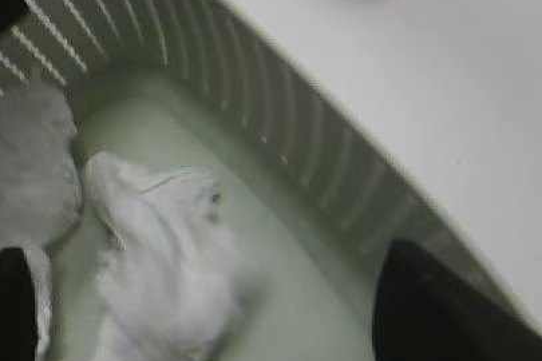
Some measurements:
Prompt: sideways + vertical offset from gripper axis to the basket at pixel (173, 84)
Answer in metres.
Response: You'd move 0.014 m to the left and 0.025 m down.

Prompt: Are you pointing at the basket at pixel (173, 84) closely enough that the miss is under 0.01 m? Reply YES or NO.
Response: NO

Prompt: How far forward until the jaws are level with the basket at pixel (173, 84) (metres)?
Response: The basket at pixel (173, 84): 0.207 m.

